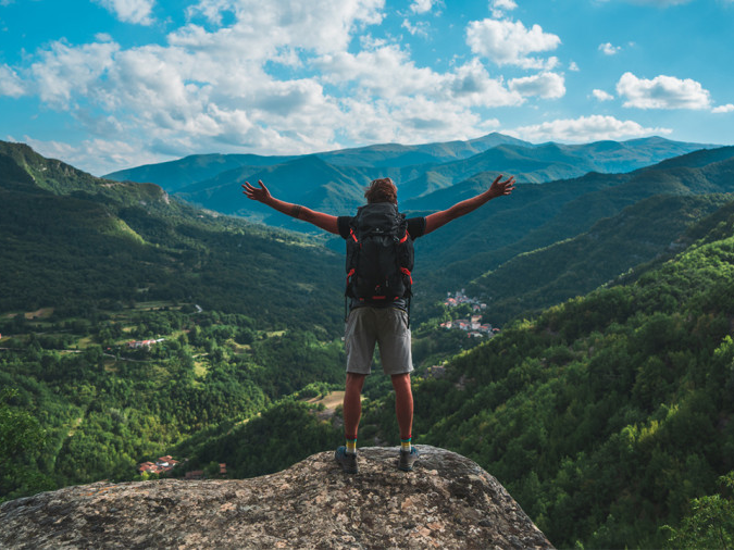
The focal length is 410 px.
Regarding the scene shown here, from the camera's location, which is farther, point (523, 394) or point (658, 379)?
point (523, 394)

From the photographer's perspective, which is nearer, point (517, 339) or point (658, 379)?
point (658, 379)

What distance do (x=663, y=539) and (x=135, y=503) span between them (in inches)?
572

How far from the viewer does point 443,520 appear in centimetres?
452

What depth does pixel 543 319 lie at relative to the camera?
5574 cm

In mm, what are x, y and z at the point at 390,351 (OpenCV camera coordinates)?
(335, 998, 5300)

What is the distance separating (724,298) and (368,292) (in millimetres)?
29014

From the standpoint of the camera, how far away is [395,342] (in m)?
5.30

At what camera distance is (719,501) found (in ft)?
26.7

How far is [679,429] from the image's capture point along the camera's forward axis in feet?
51.9

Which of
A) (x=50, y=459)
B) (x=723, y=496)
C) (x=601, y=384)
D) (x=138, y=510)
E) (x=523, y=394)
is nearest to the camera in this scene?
(x=138, y=510)

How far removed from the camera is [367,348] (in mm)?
5474

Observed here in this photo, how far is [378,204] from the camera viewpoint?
5.52 m

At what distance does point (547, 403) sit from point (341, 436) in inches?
1209

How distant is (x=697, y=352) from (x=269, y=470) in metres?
50.2

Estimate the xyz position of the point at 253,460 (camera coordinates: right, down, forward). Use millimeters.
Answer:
(-15480, 25977, 58913)

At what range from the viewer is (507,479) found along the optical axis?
25307 millimetres

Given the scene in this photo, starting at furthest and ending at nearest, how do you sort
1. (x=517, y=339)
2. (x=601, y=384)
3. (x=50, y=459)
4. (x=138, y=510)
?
1. (x=50, y=459)
2. (x=517, y=339)
3. (x=601, y=384)
4. (x=138, y=510)

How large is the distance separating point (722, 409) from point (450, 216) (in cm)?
1805

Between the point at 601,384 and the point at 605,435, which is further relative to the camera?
the point at 601,384

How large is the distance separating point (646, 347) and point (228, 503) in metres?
29.8

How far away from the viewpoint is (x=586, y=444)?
23.3 metres

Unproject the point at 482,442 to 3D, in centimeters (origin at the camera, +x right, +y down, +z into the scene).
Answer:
(930, 1340, 3183)
